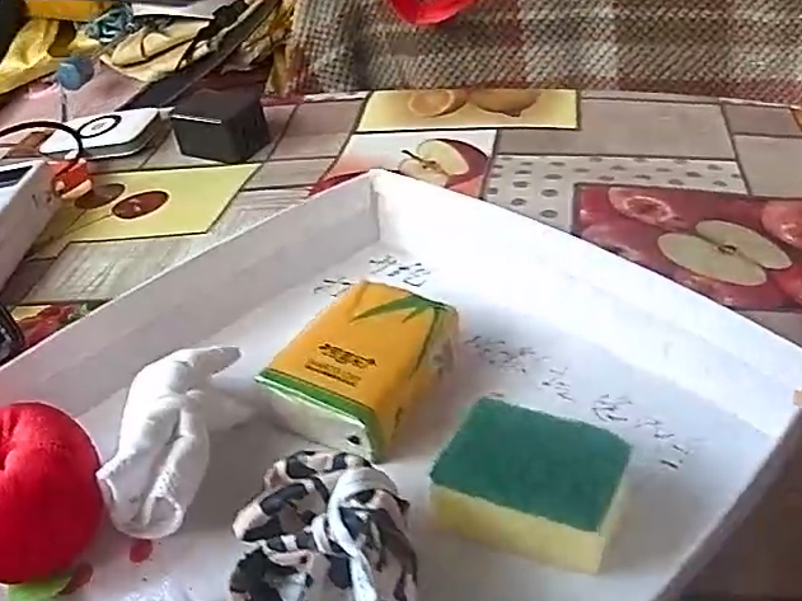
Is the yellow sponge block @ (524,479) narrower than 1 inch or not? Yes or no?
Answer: no
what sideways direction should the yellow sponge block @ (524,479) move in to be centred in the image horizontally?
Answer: left
